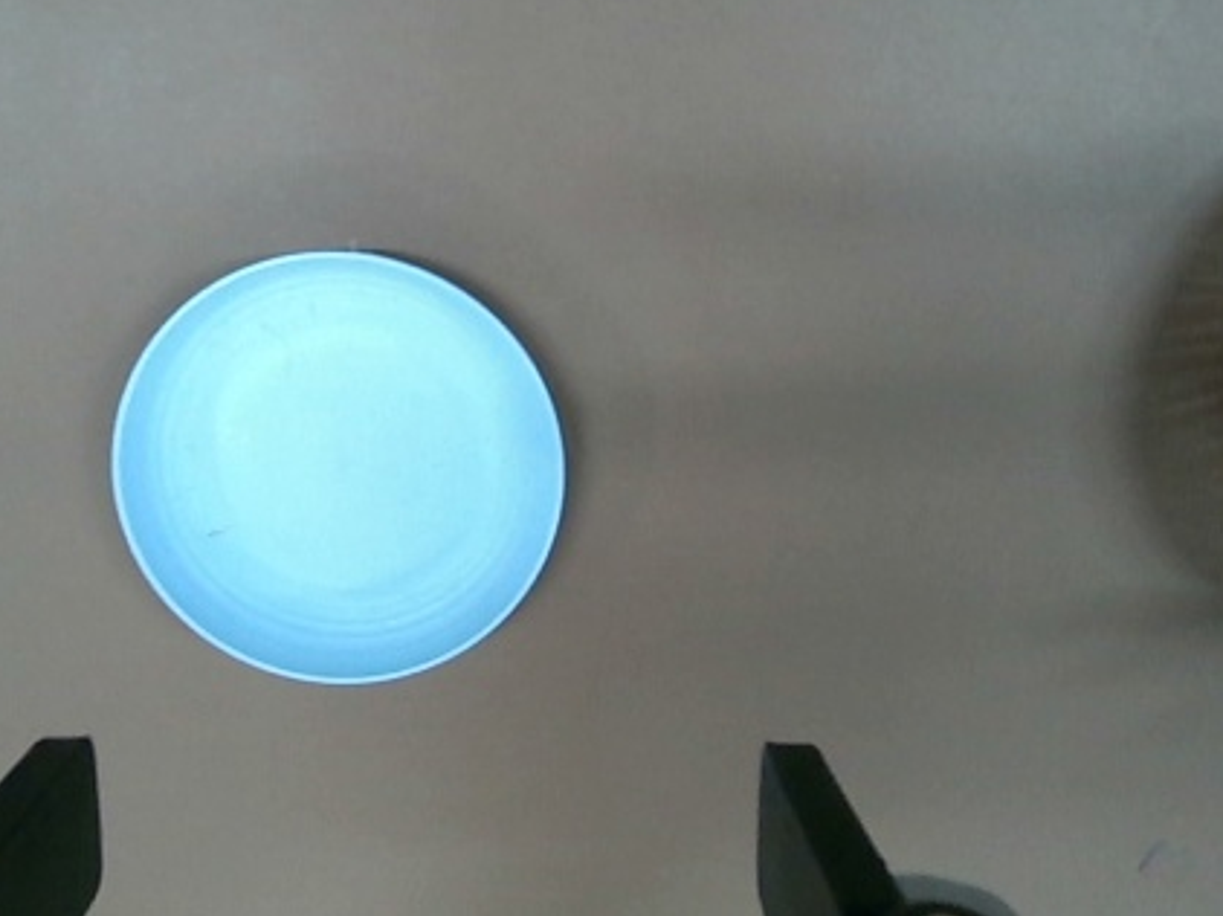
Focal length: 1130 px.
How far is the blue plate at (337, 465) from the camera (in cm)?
50.8
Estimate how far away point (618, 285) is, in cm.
50.6
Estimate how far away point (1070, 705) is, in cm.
55.3
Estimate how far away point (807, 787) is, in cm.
13.5
